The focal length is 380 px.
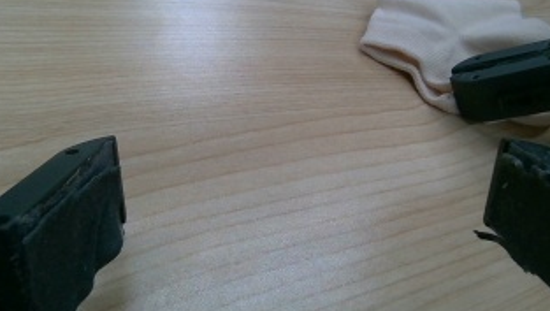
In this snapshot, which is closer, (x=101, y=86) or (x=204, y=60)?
(x=101, y=86)

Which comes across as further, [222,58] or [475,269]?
[222,58]

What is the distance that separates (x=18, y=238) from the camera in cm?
5.5

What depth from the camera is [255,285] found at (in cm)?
11.2

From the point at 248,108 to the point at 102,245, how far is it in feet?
0.282

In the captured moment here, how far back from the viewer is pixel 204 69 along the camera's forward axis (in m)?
0.161

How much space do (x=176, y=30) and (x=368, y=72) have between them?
0.094 meters

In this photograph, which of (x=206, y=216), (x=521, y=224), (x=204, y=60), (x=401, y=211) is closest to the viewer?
(x=521, y=224)

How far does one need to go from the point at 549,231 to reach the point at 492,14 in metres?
0.171

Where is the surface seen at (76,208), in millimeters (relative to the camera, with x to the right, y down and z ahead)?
(-36, 10, 69)

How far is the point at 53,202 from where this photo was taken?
63mm

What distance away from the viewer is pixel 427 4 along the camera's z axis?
0.204 meters

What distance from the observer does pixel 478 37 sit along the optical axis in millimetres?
194

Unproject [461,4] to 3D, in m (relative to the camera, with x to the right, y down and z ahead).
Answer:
(0.101, -0.082, 0.207)

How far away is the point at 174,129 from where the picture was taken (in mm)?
138

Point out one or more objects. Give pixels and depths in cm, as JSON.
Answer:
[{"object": "sock", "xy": [455, 32], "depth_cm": 19.7}]

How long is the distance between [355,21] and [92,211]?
18.4 cm

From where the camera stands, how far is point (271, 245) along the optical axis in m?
0.121
